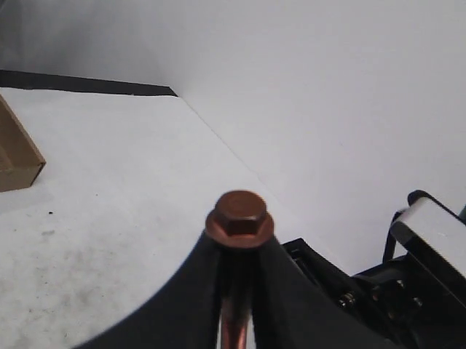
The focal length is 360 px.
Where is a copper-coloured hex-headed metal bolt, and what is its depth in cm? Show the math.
Pixel: (240, 223)
Edges: (207, 219), (272, 219)
Size in pixels = 272 - 207 = 65 px
True size ~ 2.0 cm
Distance from the camera = focal length * true size / size in pixels = 360 * 2.0 / 65 = 11.1 cm
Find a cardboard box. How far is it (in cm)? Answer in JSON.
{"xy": [22, 160], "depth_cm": 42.5}
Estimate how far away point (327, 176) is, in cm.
72.7
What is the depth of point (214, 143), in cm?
82.4
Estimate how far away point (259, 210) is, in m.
0.104
